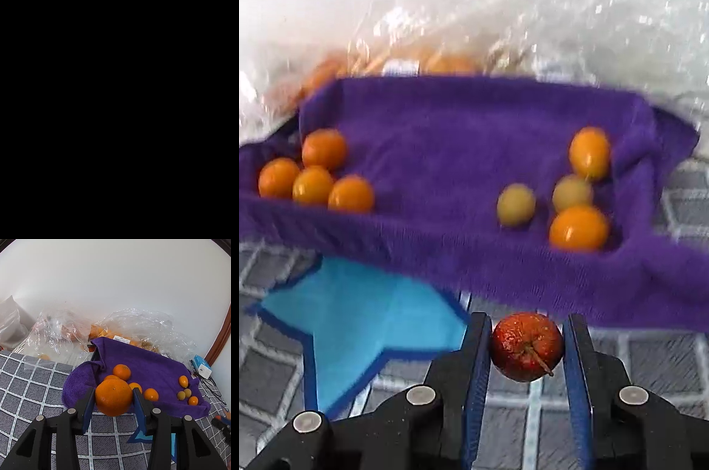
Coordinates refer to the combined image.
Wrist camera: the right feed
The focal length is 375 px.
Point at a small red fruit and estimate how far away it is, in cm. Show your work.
Location: (526, 345)
Endpoints: (524, 382), (530, 312)
Size in the image = sqrt((530 - 524)^2 + (382 - 312)^2) = 70 px
True size: about 2.1 cm
Depth = focal length * true size / size in the image = 375 * 2.1 / 70 = 11.2 cm
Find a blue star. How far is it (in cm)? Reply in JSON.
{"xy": [374, 320], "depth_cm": 19.3}
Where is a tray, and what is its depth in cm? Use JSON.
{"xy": [459, 120], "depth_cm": 33.4}
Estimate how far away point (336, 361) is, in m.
0.173
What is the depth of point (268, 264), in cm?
21.7
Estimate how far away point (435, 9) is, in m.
0.382
